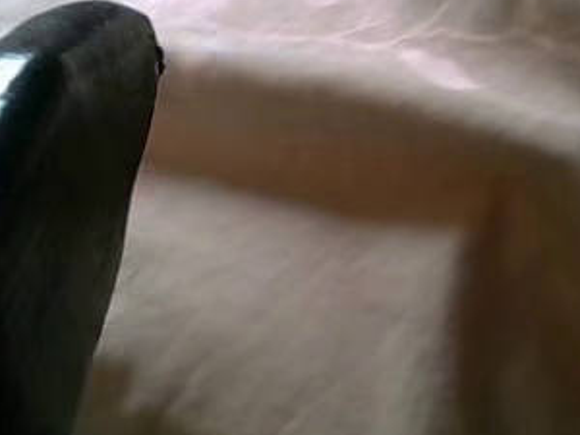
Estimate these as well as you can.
What's the distance from my viewpoint to pixel (261, 159)? I need it in millimeters.
roughly 187 millimeters
Is the separation between pixel (546, 263) and the camera under 60 millimeters?
no
Does pixel (207, 290) lie beyond 370 millimeters of the camera?
no
Is pixel (499, 20) out past 400 millimeters from the camera?
no
What's the distance from my viewpoint to pixel (277, 348)? I need it in millimeters.
roughly 162 millimeters
How long would a straight line from pixel (74, 39) to pixel (499, 20) be? I need it in millimeters.
roughly 124 millimeters
Estimate the depth separation of pixel (499, 145) relative to pixel (74, 39). I need it in millimeters.
roughly 73 millimeters
